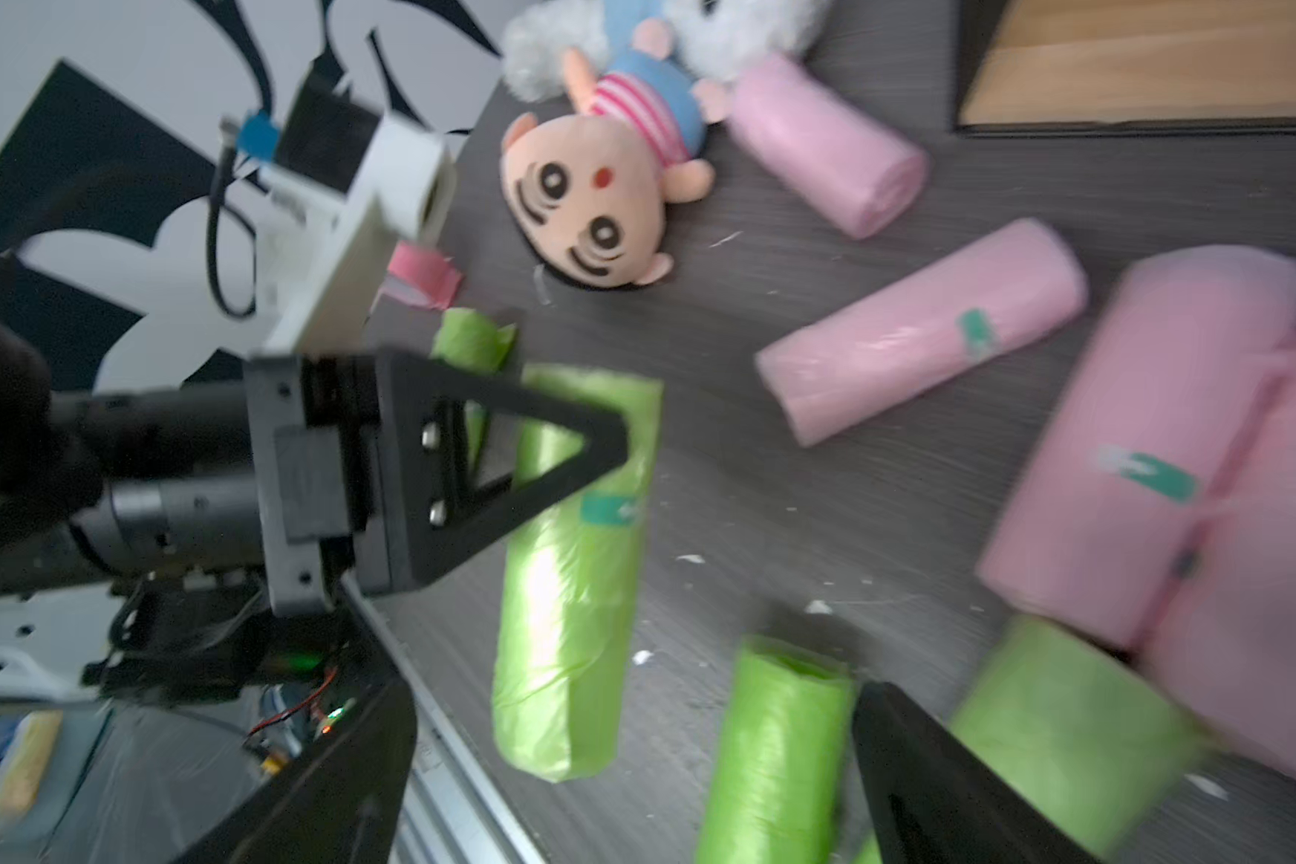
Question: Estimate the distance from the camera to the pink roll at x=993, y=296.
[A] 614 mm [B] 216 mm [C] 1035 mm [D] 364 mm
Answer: [B] 216 mm

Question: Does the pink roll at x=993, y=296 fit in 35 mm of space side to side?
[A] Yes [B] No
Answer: [B] No

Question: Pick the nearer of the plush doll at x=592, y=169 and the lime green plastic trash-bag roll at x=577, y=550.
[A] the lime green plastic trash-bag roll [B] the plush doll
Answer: [A] the lime green plastic trash-bag roll

